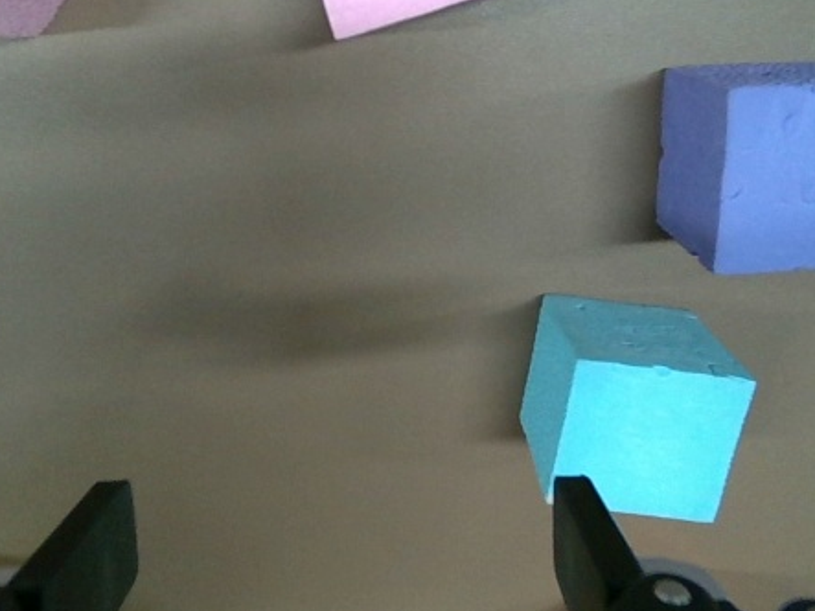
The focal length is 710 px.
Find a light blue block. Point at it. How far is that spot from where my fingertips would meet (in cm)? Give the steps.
Where the fingertips would meet: pixel (345, 488), depth: about 16.4 cm
Light blue block: pixel (637, 405), depth: about 23.9 cm
Ahead = object depth - fingertip depth = 23.9 - 16.4 = 7.5 cm
Right of the fingertips: about 9.4 cm
Down from the fingertips: about 0.0 cm
Total distance = sqrt(ahead^2 + right^2 + down^2) = sqrt(7.5^2 + 9.4^2 + 0.0^2) = 12.0 cm
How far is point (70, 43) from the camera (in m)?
0.265
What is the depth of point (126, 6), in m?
0.261
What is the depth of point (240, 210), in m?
0.283
